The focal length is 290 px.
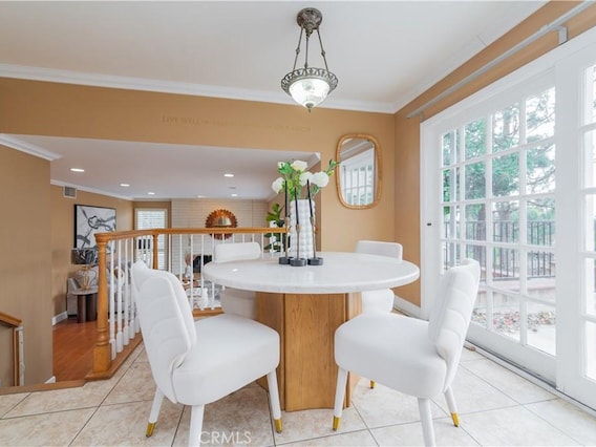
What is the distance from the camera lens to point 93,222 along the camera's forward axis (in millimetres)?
6535

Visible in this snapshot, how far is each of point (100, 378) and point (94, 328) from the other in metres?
4.42

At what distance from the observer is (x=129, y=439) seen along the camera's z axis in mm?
1307

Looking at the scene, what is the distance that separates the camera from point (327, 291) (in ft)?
3.53

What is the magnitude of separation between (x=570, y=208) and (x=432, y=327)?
3.98 ft

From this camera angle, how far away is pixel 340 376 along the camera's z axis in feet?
4.28

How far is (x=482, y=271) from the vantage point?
221 cm

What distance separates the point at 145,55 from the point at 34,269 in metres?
2.47

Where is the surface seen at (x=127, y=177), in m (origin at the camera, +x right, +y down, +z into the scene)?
(-2.88, -0.77, 4.90)

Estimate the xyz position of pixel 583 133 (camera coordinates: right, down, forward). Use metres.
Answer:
(1.51, -0.47, 1.49)

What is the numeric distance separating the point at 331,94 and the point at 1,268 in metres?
3.47

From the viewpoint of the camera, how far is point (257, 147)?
9.78 ft

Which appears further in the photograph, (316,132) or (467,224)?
(316,132)

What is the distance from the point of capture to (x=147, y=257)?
9.58ft

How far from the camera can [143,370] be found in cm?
194

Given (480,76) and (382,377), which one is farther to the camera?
(480,76)

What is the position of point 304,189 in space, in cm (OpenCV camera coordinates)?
(4, -21, 177)

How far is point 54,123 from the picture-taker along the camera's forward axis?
2582 mm

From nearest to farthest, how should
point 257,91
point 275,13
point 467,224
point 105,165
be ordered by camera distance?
point 275,13 → point 467,224 → point 257,91 → point 105,165

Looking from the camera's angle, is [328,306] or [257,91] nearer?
[328,306]

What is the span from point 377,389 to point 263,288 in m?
1.09

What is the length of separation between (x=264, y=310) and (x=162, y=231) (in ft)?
5.23

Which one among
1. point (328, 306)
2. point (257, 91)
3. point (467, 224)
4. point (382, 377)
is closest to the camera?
point (382, 377)
